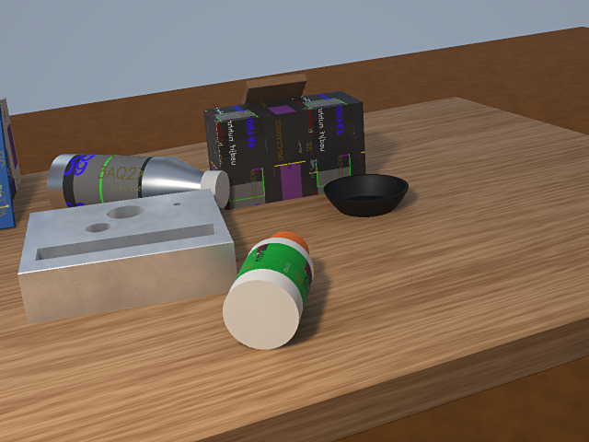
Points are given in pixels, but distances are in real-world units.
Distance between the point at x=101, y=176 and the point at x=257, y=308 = 26.5 cm
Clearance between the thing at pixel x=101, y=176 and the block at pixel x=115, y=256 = 1.0 cm
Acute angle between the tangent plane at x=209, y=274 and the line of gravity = 0°
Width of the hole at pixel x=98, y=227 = 1.8 cm
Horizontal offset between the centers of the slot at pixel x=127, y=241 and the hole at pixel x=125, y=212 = 6.0 cm
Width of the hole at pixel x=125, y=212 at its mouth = 2.7 cm
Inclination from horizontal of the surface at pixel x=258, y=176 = 90°
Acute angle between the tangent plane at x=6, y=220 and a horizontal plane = 68°
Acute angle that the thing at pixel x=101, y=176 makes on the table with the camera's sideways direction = 18°
